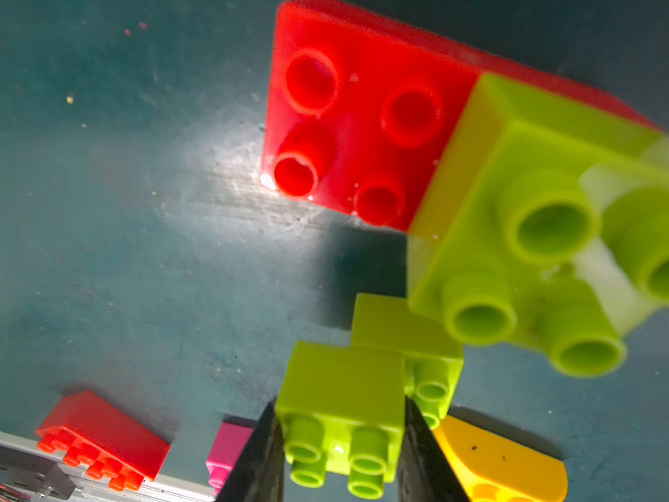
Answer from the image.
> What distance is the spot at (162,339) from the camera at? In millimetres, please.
143 mm, roughly.
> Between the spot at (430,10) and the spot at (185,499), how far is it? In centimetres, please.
Roughly 36 cm.
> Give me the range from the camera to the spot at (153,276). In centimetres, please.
Looks like 12 cm.
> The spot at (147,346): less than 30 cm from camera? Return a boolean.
true
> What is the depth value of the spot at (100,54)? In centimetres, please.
The spot at (100,54) sits about 7 cm away.
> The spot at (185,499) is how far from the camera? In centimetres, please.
I'd estimate 29 cm.
